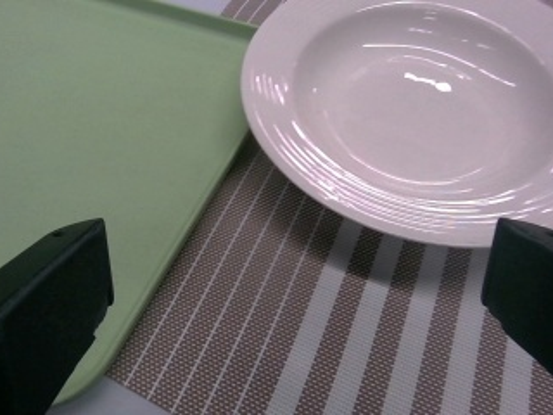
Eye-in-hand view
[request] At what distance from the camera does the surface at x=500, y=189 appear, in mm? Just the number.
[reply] 198
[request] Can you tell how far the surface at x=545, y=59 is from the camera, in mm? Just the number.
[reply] 232
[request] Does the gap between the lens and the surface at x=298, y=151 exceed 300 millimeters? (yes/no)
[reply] no
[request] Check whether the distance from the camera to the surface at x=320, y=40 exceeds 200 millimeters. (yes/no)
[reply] yes
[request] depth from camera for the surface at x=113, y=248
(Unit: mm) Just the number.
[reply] 202
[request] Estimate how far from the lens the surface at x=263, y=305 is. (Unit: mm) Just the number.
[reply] 189
